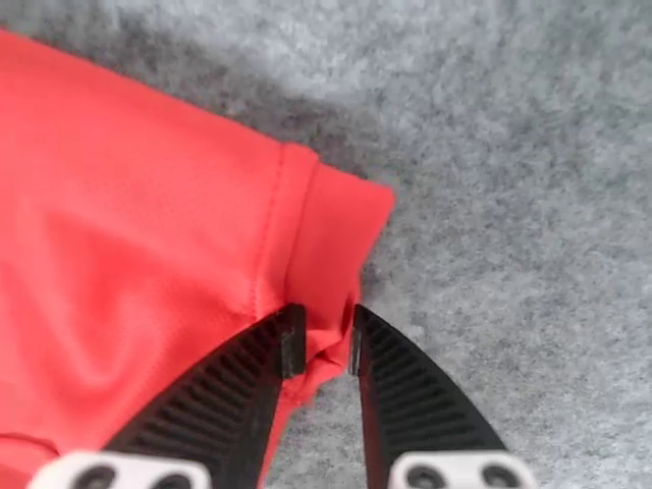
- the spot at x=68, y=148 observed depth: 11 cm
- point-to-point distance the spot at x=241, y=325–the spot at x=77, y=111: 7 cm
- the spot at x=263, y=20 depth value: 10 cm
- the spot at x=241, y=325 z-depth: 13 cm
- the spot at x=252, y=249–the spot at x=68, y=148 distance: 5 cm
- depth to the spot at x=77, y=111: 11 cm
- camera distance the spot at x=21, y=416 minus the spot at x=252, y=249: 3 cm
